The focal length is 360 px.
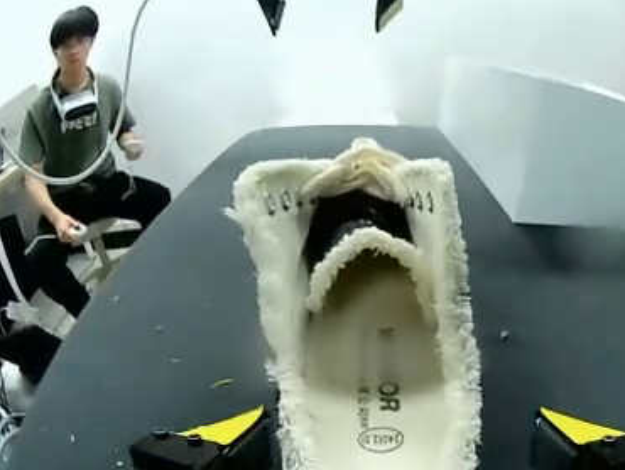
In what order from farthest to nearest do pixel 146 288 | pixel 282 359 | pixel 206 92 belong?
pixel 206 92, pixel 146 288, pixel 282 359

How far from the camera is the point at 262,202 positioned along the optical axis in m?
0.143

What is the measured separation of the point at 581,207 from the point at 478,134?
16.9 centimetres

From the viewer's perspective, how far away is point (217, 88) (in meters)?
1.500

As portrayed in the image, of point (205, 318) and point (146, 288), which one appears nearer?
point (205, 318)

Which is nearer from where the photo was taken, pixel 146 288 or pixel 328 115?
pixel 146 288

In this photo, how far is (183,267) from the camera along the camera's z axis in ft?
0.924

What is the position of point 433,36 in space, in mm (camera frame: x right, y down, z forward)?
(423, -827, 1237)

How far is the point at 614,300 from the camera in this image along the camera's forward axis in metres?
0.190

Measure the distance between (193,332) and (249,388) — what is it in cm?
6.2

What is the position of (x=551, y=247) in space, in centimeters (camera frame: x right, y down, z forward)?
(20.1, 0.5, 25.5)

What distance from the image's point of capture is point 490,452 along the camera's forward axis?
121mm

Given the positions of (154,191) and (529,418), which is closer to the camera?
(529,418)

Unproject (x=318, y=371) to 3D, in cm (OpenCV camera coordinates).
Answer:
(0.1, 5.6, 14.1)

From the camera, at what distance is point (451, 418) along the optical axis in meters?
0.099

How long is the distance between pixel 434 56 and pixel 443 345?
1460 millimetres

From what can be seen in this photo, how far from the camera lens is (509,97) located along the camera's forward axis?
298mm

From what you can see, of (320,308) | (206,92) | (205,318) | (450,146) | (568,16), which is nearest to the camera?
(320,308)

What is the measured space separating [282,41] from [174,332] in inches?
56.92

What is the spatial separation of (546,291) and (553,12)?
4.927 ft

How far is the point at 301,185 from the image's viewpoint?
0.593 ft

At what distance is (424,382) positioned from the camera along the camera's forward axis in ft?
0.421

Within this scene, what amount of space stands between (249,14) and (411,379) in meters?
1.585
